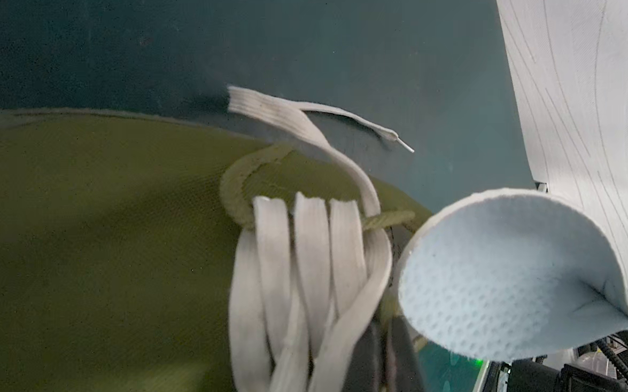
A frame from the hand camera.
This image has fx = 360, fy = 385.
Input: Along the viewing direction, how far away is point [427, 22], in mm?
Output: Around 282 mm.
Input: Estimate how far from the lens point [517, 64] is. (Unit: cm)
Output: About 46.7 cm.
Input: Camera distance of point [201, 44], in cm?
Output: 16.4 cm from the camera.
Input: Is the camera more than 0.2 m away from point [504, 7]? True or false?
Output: true
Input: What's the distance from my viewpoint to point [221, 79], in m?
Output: 0.171 m, roughly.
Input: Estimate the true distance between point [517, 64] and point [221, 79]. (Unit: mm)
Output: About 469 mm.
